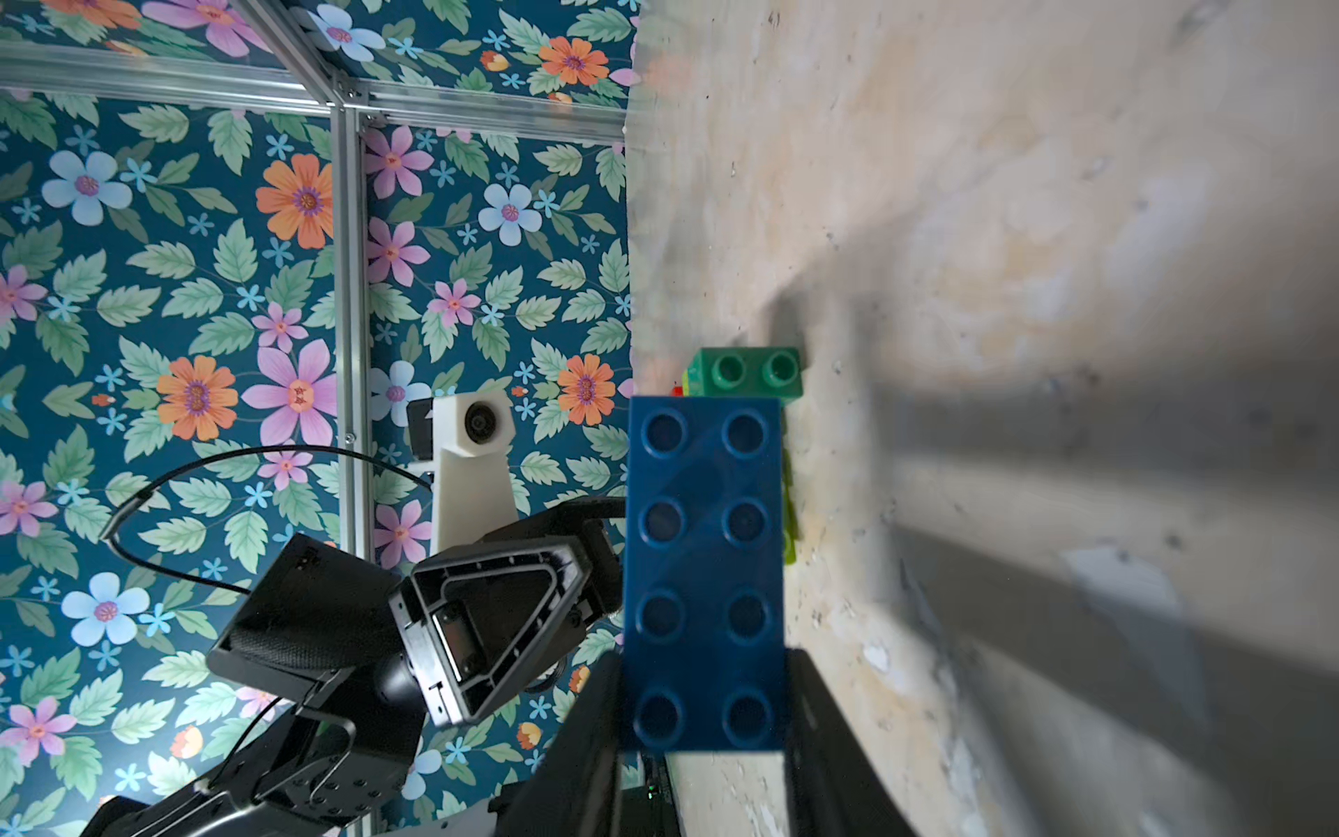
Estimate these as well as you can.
Measure the width of the blue brick @ (704, 643) from the image.
1 in.
ok so the blue brick @ (704, 643) and the green brick @ (746, 373), which one is further away from the camera in this shot
[A] the green brick
[B] the blue brick
A
From the blue brick @ (704, 643), how far is the green brick @ (746, 373)?
[A] 3 in
[B] 10 in
[C] 2 in
[D] 6 in
A
